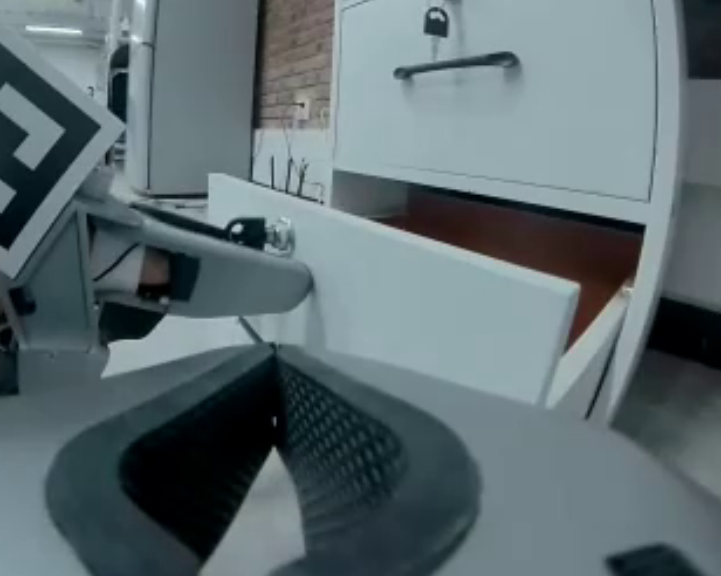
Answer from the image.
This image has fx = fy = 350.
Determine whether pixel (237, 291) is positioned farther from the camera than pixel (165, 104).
Nope.
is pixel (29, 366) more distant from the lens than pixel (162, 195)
Nope.
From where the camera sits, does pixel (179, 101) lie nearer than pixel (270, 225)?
Nope.
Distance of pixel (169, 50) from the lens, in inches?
Approx. 42.7 inches.
